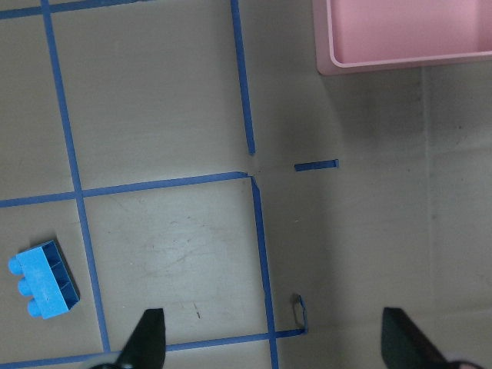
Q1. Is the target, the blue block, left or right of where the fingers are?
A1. Left

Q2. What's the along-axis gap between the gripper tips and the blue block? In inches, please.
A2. 11.7 inches

